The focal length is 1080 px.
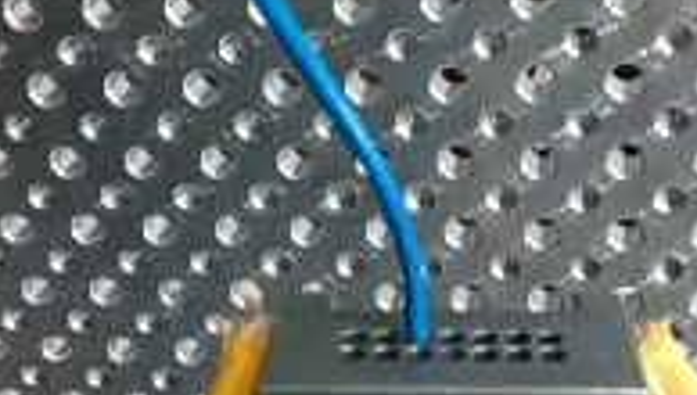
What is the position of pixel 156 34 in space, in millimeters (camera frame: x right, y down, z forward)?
(-45, -38, 258)

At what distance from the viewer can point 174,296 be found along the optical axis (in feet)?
0.987

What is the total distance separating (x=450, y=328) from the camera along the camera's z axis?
0.124 metres

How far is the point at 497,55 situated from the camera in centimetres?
24.2

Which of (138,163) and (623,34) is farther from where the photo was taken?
(138,163)

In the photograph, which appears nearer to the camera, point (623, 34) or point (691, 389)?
point (691, 389)

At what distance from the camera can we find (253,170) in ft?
0.891

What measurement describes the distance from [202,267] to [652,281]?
11.8 centimetres

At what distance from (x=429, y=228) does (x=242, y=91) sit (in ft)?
0.185

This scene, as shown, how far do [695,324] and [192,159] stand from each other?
0.133 m

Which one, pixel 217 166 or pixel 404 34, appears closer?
pixel 404 34

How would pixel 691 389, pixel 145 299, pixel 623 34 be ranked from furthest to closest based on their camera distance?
pixel 145 299 > pixel 623 34 > pixel 691 389

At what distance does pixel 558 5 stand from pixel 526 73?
18 mm

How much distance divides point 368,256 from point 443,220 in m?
0.023

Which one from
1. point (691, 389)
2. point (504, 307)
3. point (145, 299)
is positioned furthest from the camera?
point (145, 299)

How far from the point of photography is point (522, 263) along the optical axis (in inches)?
10.52

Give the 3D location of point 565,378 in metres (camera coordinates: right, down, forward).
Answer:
(0.023, 0.019, 0.112)

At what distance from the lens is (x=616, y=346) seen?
11.8cm

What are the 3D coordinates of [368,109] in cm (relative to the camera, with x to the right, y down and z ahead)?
(0.5, -2.1, 25.6)

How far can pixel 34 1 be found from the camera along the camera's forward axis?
10.28 inches

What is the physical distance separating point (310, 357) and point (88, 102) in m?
0.169

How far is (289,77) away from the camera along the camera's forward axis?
0.258 metres

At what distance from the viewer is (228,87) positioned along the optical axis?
10.29 inches
